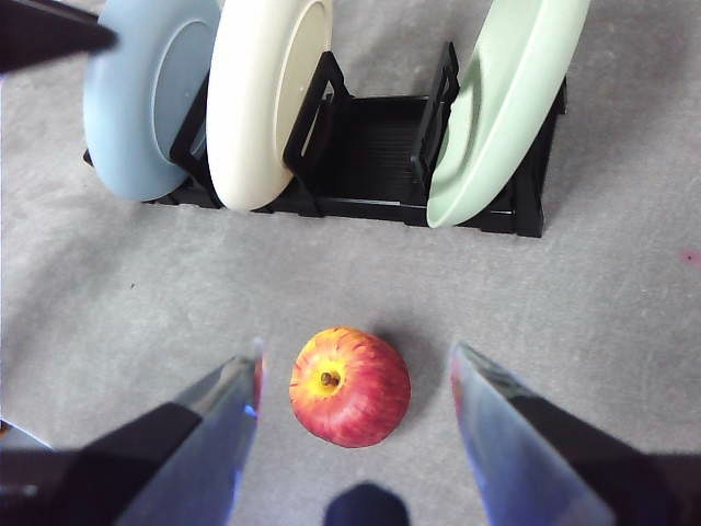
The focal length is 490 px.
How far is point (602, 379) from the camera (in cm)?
28.9
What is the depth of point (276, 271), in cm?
41.2
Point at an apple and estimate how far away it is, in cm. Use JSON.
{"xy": [351, 386], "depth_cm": 27.6}
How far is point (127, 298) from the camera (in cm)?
46.2
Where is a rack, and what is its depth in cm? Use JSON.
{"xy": [372, 153], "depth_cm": 42.3}
